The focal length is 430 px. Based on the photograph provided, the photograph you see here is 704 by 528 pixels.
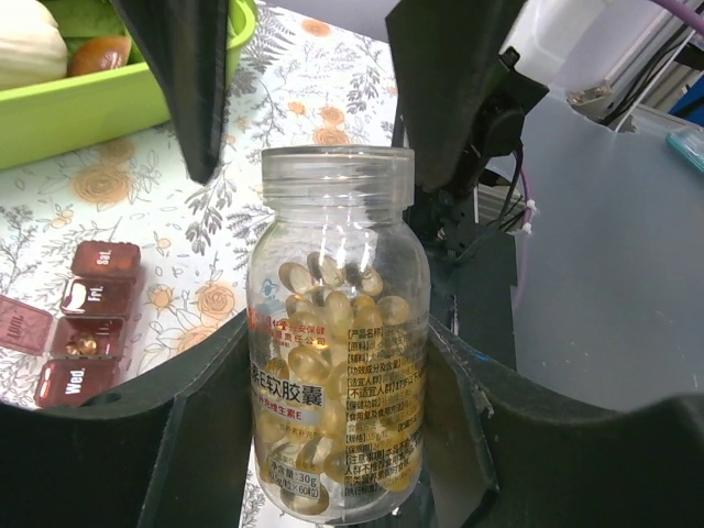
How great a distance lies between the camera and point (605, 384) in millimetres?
369

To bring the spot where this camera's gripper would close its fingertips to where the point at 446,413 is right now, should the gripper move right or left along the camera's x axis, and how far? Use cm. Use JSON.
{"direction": "right", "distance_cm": 2.5}

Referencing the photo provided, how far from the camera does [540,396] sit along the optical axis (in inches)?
2.98

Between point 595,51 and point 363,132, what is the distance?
0.388m

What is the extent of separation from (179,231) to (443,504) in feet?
0.983

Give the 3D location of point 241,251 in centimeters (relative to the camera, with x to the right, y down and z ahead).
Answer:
(-8.2, -1.3, 34.8)

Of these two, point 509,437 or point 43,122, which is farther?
point 43,122

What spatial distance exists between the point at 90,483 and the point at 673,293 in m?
0.558

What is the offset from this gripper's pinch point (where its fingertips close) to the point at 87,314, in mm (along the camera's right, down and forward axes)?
(-159, 11, 118)

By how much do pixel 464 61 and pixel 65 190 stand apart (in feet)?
1.080

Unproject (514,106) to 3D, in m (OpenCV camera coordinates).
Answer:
(0.136, -0.128, 0.340)

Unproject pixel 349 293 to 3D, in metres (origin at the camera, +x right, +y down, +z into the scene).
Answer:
(0.001, 0.006, 0.097)

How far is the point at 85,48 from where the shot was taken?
0.337m

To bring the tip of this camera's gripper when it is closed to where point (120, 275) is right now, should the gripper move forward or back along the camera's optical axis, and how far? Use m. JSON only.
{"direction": "forward", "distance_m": 0.138}

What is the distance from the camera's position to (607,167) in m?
0.559

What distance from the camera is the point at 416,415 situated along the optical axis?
114 mm

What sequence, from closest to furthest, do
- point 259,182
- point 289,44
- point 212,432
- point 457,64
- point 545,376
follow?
point 212,432 → point 457,64 → point 545,376 → point 259,182 → point 289,44

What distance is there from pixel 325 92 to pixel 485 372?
18.18 inches

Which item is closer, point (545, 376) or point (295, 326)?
point (295, 326)

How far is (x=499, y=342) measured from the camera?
0.363 metres

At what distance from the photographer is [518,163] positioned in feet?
1.218

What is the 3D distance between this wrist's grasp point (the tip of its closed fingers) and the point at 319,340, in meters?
0.052

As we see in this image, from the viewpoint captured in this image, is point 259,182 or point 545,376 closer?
point 545,376

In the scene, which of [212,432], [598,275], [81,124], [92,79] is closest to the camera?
[212,432]

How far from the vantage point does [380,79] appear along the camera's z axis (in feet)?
1.755

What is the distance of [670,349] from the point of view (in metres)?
0.411

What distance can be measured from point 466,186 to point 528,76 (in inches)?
4.85
